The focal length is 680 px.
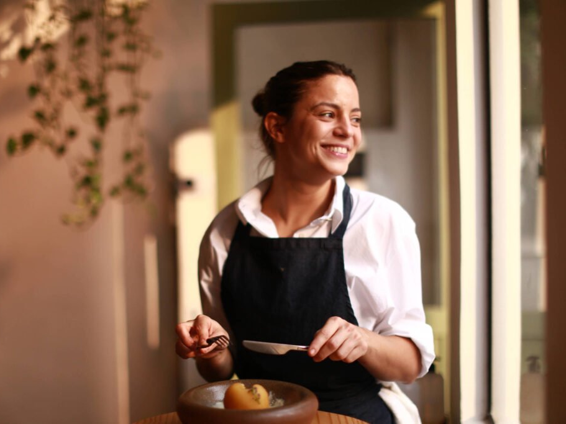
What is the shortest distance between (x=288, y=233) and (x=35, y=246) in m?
1.80

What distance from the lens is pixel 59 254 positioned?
285 cm

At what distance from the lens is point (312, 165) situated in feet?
4.37

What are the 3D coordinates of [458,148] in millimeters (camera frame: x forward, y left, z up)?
(1683, -434, 156)

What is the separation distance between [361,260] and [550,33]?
53cm

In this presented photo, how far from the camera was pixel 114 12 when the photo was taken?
271cm

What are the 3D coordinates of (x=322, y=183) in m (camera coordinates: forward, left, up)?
(1.37, -0.08, 0.06)

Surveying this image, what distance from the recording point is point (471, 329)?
5.76 ft

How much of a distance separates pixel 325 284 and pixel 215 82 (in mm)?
1407

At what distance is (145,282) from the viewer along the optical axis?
282 centimetres

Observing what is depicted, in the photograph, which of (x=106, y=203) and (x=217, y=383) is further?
(x=106, y=203)

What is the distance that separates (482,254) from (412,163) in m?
0.80

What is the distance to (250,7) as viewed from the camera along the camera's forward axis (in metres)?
2.49

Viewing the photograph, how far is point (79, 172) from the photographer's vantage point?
281 centimetres

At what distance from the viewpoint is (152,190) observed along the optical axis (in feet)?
9.15

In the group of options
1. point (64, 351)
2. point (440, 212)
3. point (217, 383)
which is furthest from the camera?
point (64, 351)

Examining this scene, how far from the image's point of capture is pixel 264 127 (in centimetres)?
144

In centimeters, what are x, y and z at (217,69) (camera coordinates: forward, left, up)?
(254, 24, 53)

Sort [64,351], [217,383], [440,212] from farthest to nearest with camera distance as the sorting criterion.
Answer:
1. [64,351]
2. [440,212]
3. [217,383]

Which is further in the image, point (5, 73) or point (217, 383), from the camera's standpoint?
point (5, 73)

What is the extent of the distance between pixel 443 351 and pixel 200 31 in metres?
1.56

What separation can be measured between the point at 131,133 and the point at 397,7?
1.16 m
